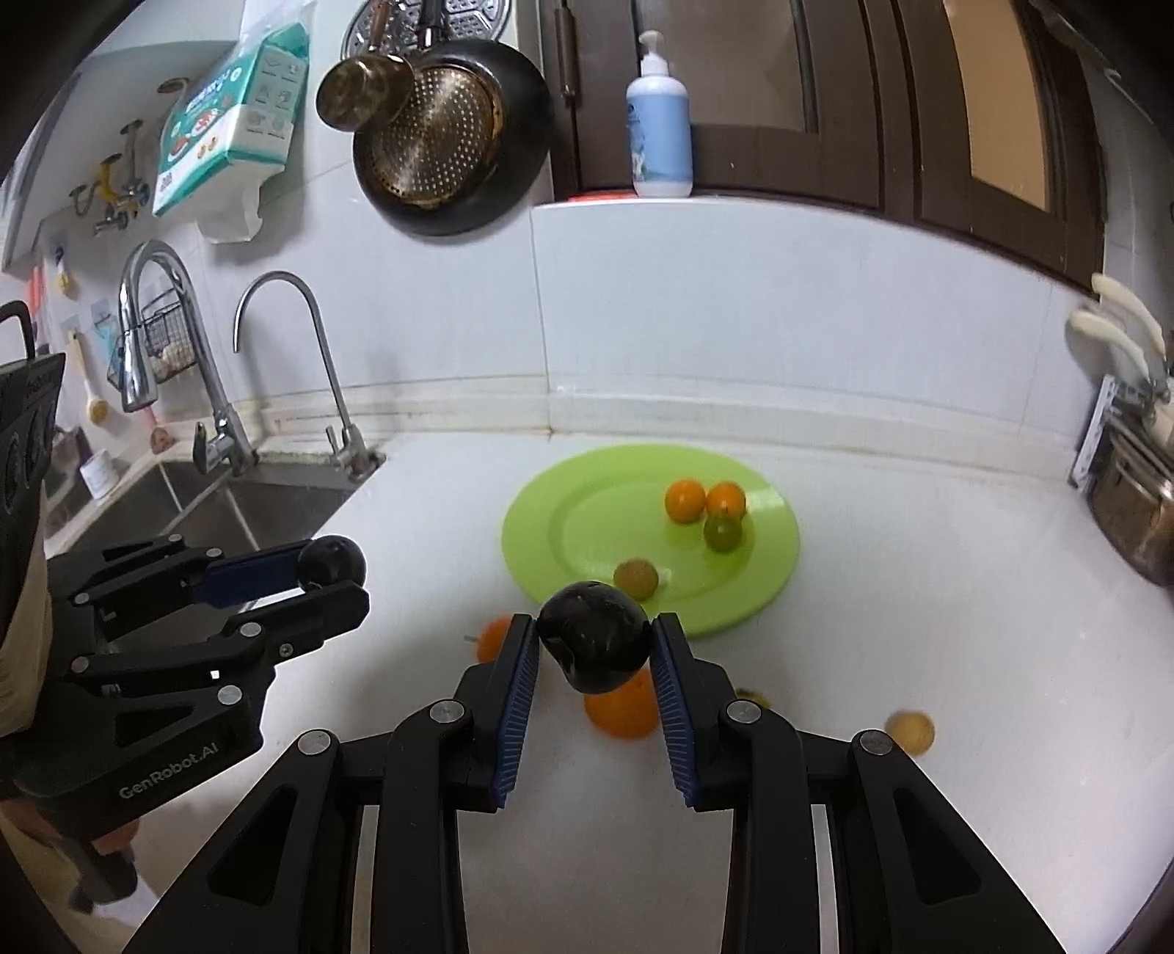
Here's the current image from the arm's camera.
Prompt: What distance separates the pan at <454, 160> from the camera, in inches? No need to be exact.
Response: ~12 in

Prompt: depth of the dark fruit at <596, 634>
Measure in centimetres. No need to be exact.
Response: ~11 cm

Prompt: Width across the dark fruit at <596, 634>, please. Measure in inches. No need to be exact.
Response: ~1 in

